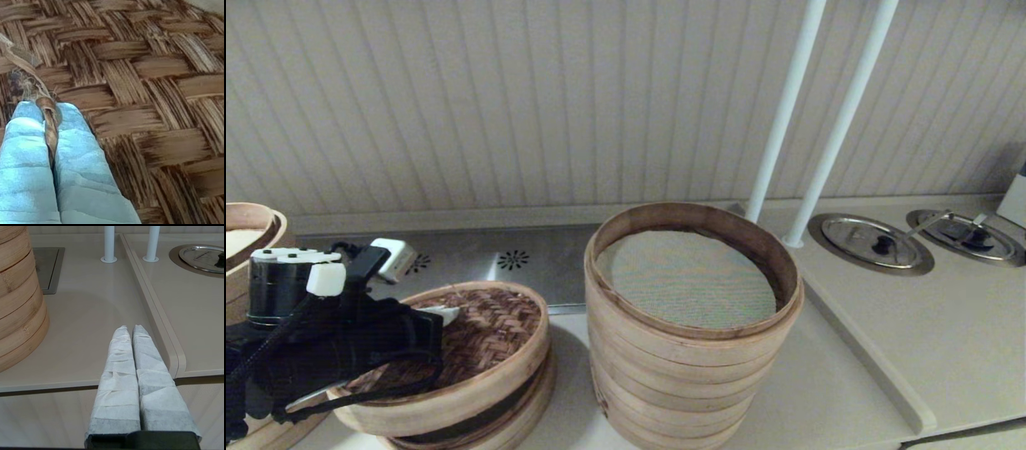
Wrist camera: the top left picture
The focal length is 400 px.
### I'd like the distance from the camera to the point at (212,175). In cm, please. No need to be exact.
15 cm

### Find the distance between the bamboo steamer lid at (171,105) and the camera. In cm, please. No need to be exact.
17 cm

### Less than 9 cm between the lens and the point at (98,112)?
No

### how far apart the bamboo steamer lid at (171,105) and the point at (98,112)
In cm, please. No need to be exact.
3 cm

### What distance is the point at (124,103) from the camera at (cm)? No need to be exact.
17 cm

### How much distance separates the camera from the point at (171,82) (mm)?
180 mm

